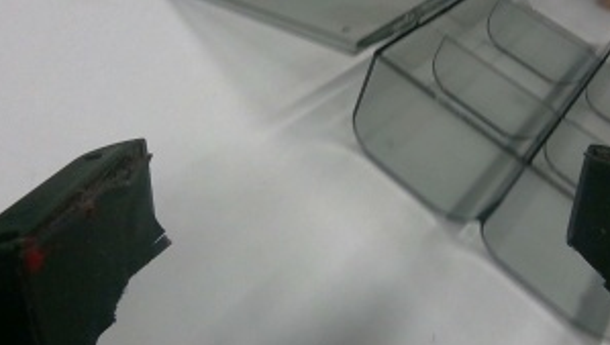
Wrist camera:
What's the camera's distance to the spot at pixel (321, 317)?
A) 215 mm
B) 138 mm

B)

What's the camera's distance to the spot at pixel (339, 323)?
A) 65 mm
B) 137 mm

B)

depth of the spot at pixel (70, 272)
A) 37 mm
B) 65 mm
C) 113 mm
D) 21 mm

B)

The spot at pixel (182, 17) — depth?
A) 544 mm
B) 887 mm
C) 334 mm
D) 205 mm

D)

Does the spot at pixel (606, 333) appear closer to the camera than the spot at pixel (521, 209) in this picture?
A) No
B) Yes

B)

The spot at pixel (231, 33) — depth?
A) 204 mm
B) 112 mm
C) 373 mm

A)

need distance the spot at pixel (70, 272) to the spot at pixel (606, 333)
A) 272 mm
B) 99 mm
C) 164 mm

C)

